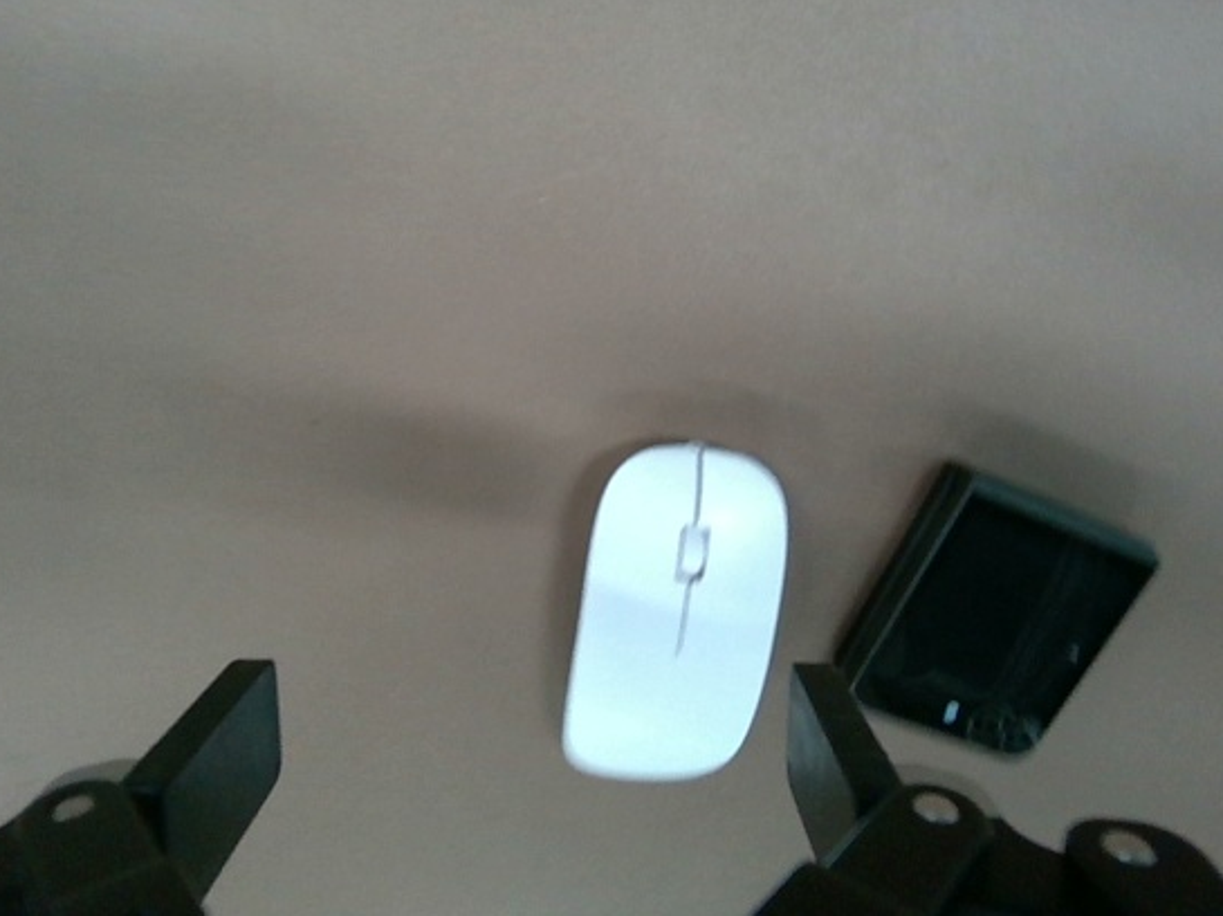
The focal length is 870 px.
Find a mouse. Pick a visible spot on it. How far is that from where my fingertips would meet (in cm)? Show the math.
Where the fingertips would meet: at (533, 715), depth ≈ 16.4 cm
Mouse: at (683, 580), depth ≈ 24.2 cm
Ahead = object depth − fingertip depth = 24.2 − 16.4 = 7.8 cm
Right of the fingertips ≈ 3.7 cm
Down from the fingertips ≈ -0.9 cm
Total distance = √(ahead² + right² + down²) = √(7.8² + 3.7² + (-0.9)²) = 8.7 cm
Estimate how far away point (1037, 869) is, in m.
0.102
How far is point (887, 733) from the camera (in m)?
0.286
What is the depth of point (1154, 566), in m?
0.264
